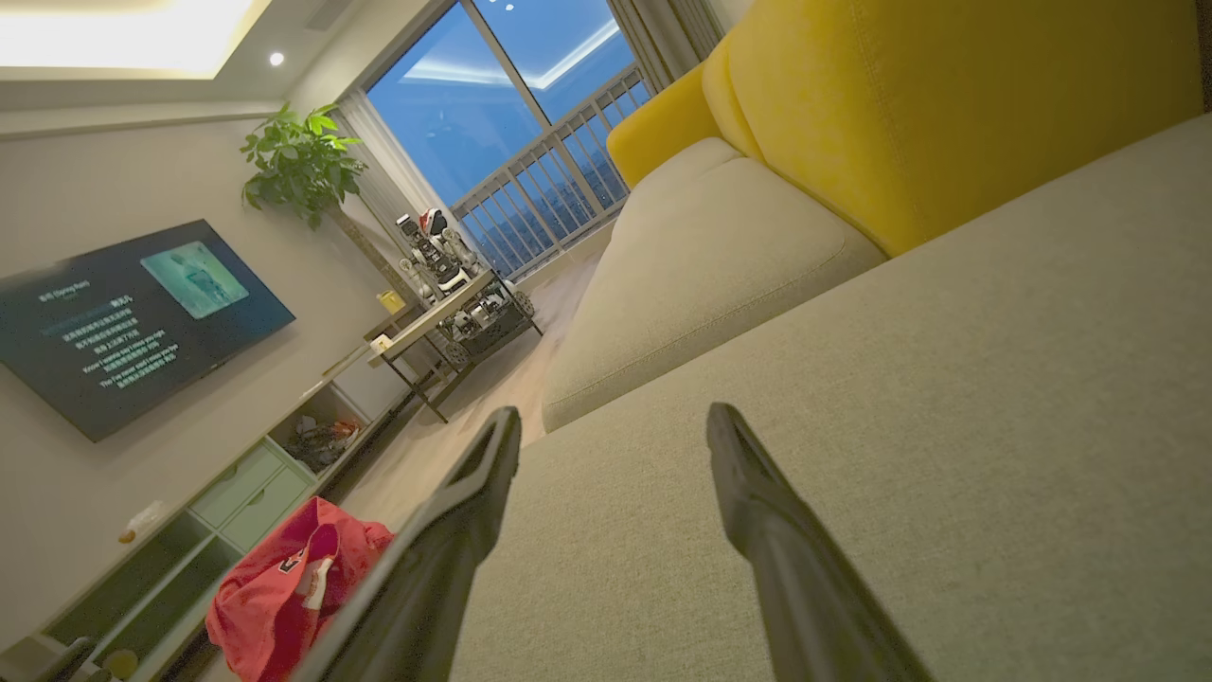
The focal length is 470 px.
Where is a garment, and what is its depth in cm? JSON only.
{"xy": [283, 587], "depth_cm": 39.7}
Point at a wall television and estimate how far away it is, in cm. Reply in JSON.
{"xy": [133, 322], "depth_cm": 197.2}
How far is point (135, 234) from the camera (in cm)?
219.9
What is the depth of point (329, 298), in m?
3.000
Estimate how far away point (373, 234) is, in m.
3.452
